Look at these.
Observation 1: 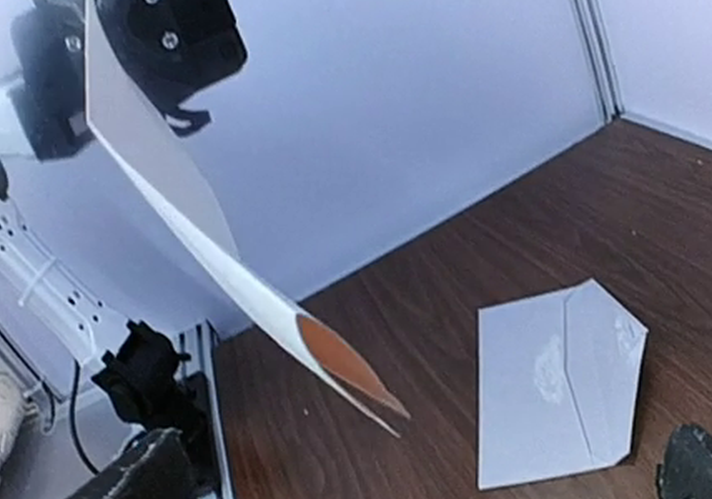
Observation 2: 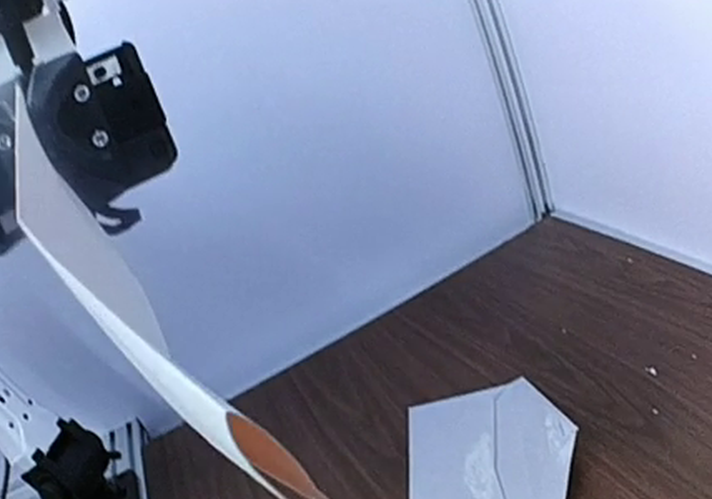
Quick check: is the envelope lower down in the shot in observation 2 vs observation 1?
yes
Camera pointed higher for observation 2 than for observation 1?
yes
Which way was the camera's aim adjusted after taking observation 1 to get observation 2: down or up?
up
